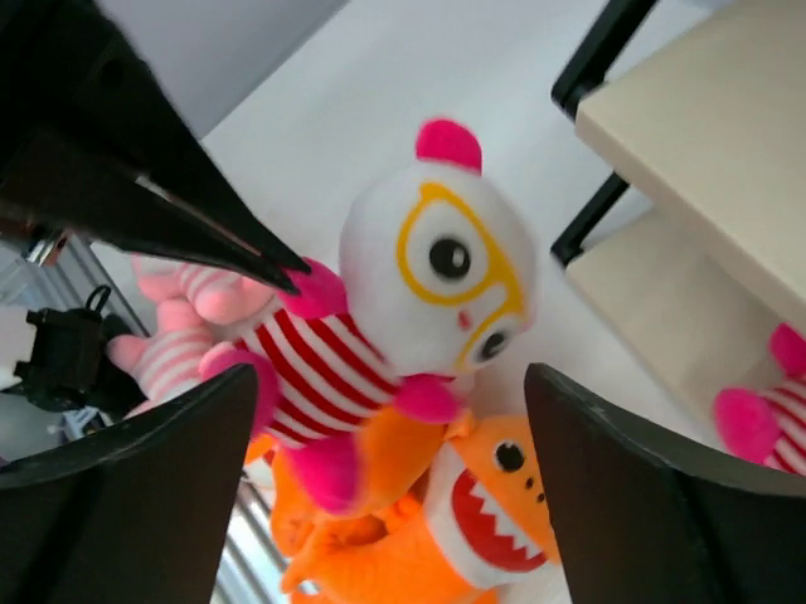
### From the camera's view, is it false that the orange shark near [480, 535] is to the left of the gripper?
yes

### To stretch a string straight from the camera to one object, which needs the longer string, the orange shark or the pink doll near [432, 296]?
the orange shark

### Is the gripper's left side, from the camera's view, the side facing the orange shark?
no

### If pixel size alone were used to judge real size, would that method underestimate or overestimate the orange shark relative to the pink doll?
underestimate

